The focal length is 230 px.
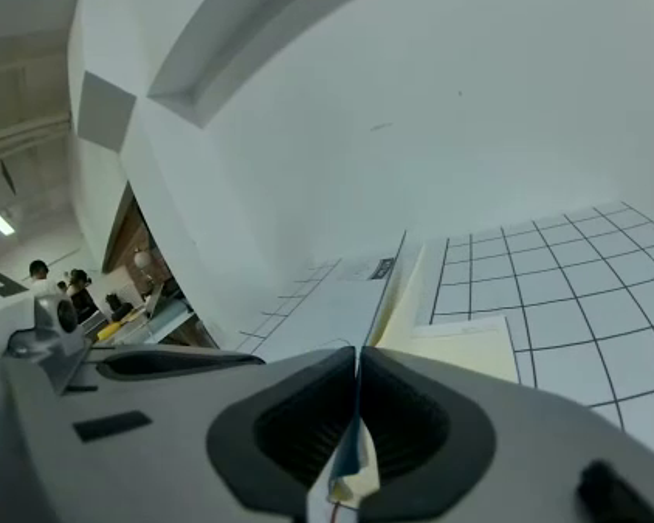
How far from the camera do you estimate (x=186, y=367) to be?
0.428ft

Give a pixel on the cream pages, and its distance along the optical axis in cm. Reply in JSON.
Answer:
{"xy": [465, 345], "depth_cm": 22.6}

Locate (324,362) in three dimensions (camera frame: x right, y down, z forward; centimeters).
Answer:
(-0.2, 4.3, 9.9)

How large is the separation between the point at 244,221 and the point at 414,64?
2.308 feet

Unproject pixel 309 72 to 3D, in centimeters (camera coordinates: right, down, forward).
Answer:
(-5.3, -43.5, 44.4)

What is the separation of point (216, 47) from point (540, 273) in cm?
92.8

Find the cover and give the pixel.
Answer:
(388,280)

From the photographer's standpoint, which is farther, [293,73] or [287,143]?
[287,143]

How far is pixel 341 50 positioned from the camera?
0.384m

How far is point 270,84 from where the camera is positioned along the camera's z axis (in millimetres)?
506

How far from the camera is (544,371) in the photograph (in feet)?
0.504

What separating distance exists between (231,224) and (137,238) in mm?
1502

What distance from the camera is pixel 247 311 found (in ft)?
2.613

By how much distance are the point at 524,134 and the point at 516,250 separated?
0.222m

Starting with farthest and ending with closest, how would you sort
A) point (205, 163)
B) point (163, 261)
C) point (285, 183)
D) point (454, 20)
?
point (163, 261)
point (205, 163)
point (285, 183)
point (454, 20)

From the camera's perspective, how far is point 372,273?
1.640 feet

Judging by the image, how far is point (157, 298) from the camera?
1068 mm

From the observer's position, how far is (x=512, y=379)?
166 millimetres

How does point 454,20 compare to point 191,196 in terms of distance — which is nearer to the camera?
point 454,20
